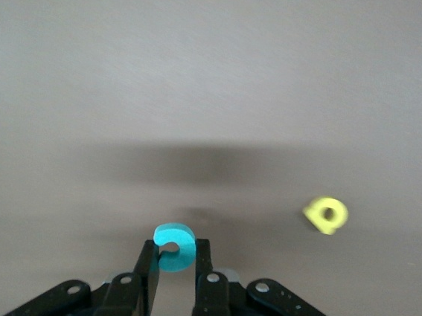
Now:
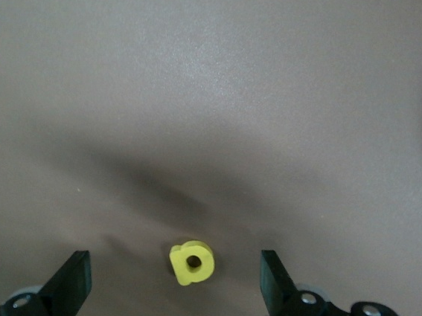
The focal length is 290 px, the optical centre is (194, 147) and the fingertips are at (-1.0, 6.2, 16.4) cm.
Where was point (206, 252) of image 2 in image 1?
[337, 202]
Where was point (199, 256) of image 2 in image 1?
[332, 207]
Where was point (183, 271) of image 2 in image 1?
[321, 222]
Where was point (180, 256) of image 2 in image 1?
[315, 210]
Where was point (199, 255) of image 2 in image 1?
[331, 206]
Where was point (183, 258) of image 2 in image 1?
[318, 211]
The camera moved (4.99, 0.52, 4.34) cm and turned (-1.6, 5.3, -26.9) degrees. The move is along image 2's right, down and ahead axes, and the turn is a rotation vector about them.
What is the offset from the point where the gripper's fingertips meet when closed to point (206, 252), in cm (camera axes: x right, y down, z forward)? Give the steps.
In image 1: (337, 202)
Lens distortion: small
Without the rotation = (337, 202) rotated by (1.6, -5.3, 26.9) degrees = (269, 242)
Shift in x = 269 - 206 = 63 px
Pixels from centre = 269 - 194 = 75 px
Depth = (focal length * move right - pixels from centre * move ahead) / shift = (290 * 4.99 - 75 * 4.34) / 63 = (1447.1 - 325.5) / 63 = 1121.6 / 63 = 17.8 cm
Right of the camera = (x - centre x) * depth / focal length = (206 - 194) * 17.8 / 290 = 0.7 cm
Down from the camera = (y - centre y) * depth / focal length = (252 - 147) * 17.8 / 290 = 6.4 cm
From the fingertips = (right, down, depth) - fingertips = (0.7, 6.4, 17.8) - (-1.0, 6.2, 16.4) = (1.7, 0.2, 1.4) cm
Between the fingers? maybe
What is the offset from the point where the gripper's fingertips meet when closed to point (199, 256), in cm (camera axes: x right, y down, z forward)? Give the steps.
In image 1: (332, 207)
Lens distortion: small
Without the rotation = (332, 207) rotated by (1.6, -5.3, 26.9) degrees = (263, 245)
Shift in x = 263 - 199 = 64 px
Pixels from centre = 263 - 194 = 69 px
Depth = (focal length * move right - pixels from centre * move ahead) / shift = (290 * 4.99 - 69 * 4.34) / 64 = (1447.1 - 299.46) / 64 = 1147.64 / 64 = 17.9 cm
Right of the camera = (x - centre x) * depth / focal length = (199 - 194) * 17.9 / 290 = 0.3 cm
Down from the camera = (y - centre y) * depth / focal length = (256 - 147) * 17.9 / 290 = 6.7 cm
From the fingertips = (right, down, depth) - fingertips = (0.3, 6.7, 17.9) - (-1.0, 6.2, 16.4) = (1.3, 0.5, 1.5) cm
Between the fingers? no
